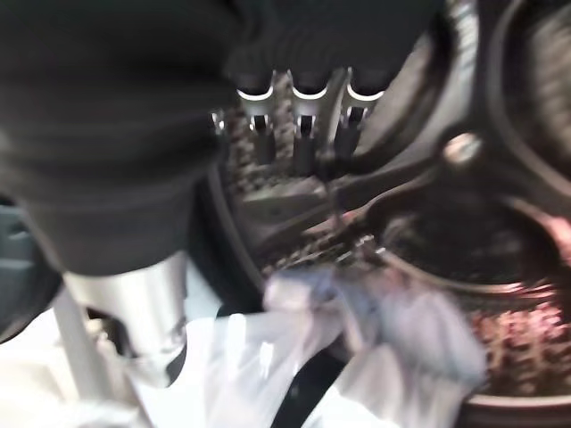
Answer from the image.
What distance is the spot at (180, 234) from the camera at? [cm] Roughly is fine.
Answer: 8 centimetres
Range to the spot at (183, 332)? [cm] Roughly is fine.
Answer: 11 centimetres
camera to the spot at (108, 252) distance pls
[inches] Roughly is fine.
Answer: 3 inches
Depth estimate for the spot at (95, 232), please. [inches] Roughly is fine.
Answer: 3 inches
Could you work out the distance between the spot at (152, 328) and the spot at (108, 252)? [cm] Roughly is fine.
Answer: 4 centimetres
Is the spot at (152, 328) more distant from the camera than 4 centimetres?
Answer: yes
